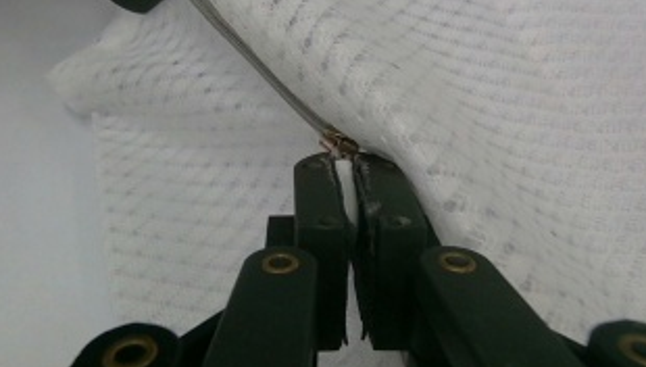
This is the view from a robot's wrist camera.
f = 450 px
Length of the straight line joining pixel (119,42) and pixel (609,242), in mm? Roughly is fine.
Answer: 171 mm.
How much more distant from the viewpoint is pixel (609,242) than pixel (446,140), in mm? Roughly is fine.
Answer: 23 mm.
How far off is pixel (467,165) from pixel (238,57), in mm? Roughly is fine.
Answer: 79 mm.
Pixel (563,92) nearer to the lens than pixel (119,42)? Reply YES or NO.
Answer: YES.
If I'm looking through this camera, how far away is pixel (238,57), in mm? Roughly is fine.
Answer: 138 mm.
which one closer to camera, pixel (467,165) or pixel (563,13)?
Answer: Pixel (467,165).
